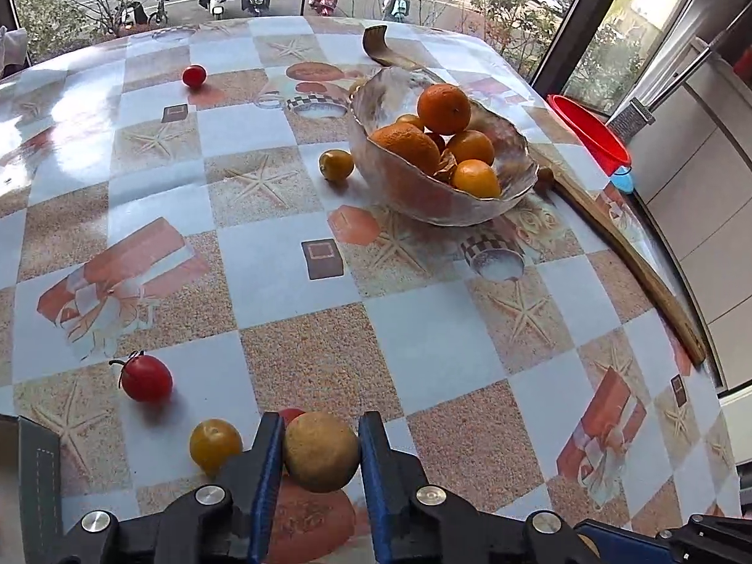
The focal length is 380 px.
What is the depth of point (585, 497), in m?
0.167
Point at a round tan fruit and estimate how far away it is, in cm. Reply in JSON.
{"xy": [320, 451], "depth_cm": 10.6}
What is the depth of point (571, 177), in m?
0.282
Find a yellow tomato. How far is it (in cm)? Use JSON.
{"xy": [215, 444], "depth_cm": 14.3}
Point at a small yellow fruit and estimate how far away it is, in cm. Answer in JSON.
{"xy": [335, 164], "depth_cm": 21.9}
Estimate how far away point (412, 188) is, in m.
0.188
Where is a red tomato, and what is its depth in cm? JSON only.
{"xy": [193, 75], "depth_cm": 25.4}
